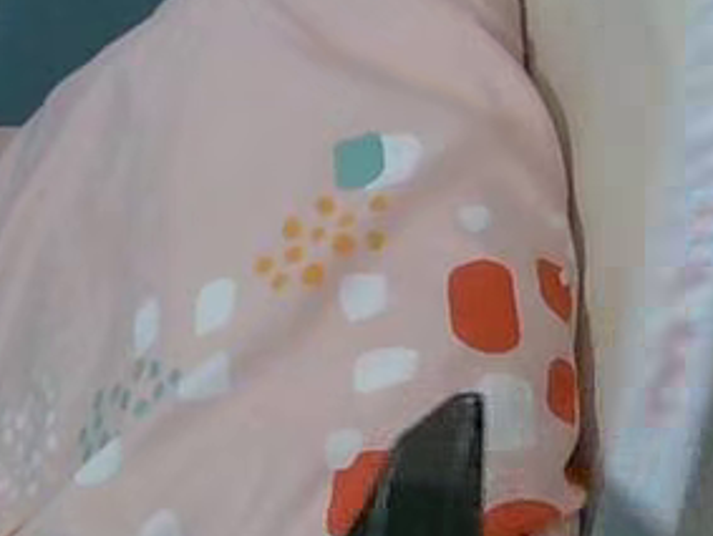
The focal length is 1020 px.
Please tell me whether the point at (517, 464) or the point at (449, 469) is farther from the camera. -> point at (517, 464)
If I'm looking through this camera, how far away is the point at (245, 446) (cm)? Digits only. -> 32.5
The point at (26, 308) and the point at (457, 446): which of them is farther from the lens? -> point at (26, 308)
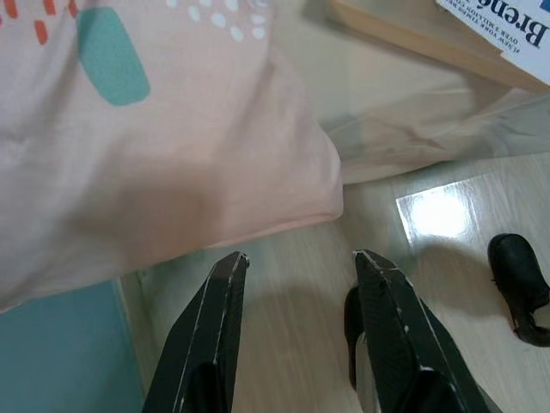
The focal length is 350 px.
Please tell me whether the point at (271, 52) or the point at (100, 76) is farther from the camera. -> point at (271, 52)
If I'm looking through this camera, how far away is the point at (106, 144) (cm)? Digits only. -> 15.2
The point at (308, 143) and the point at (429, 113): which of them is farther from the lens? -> point at (429, 113)
